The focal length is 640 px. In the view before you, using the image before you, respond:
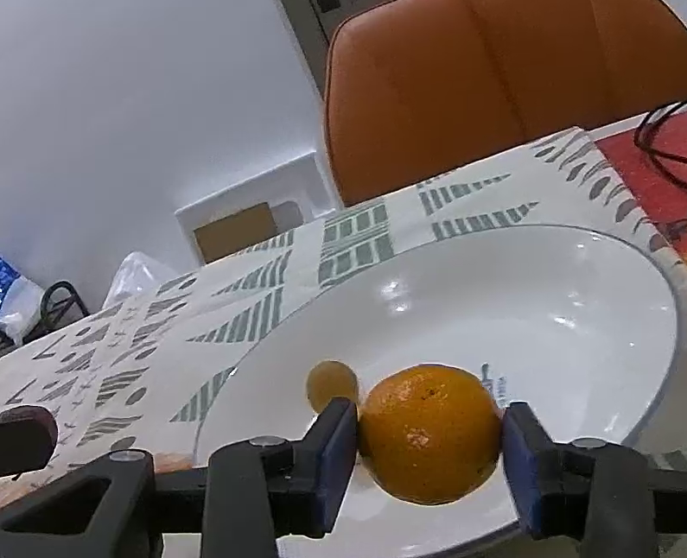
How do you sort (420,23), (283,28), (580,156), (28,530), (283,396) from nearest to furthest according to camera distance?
(28,530) < (283,396) < (580,156) < (420,23) < (283,28)

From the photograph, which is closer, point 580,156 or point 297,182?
point 580,156

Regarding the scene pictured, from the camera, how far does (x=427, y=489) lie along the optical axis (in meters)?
0.122

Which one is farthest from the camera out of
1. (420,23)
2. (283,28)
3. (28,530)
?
(283,28)

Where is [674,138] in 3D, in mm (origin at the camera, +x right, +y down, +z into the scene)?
(248, -106, 433)

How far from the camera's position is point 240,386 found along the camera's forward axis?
12.00 inches

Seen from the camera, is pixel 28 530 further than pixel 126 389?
No

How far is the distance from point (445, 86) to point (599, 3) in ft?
0.738

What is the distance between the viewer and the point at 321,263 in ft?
1.557

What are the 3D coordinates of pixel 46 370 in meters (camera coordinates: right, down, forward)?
(-0.282, 0.086, 0.559)

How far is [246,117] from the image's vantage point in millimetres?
1754

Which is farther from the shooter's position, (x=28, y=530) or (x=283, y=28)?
(x=283, y=28)

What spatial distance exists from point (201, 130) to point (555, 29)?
124.1cm

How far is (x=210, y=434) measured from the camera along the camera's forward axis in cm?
27.5

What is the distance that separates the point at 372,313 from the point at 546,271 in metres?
0.093

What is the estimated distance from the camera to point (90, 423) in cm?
40.9

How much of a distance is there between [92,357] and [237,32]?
4.392ft

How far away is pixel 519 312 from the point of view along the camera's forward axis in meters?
0.298

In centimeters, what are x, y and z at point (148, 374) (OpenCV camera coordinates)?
(-13.5, 6.5, 42.7)

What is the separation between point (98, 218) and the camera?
1908 mm

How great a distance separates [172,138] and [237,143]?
19.5 cm

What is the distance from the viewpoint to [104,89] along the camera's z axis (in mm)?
1736

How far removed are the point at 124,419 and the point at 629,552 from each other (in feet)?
1.259
